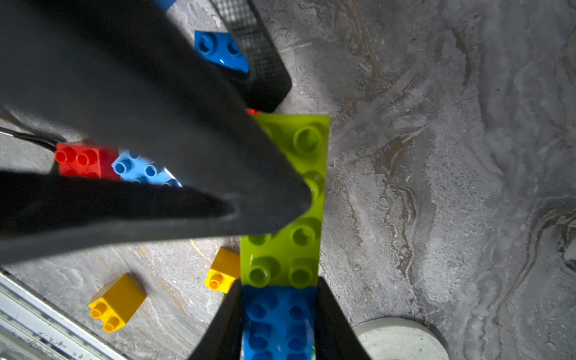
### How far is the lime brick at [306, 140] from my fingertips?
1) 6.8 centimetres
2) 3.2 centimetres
1) 6.8 centimetres

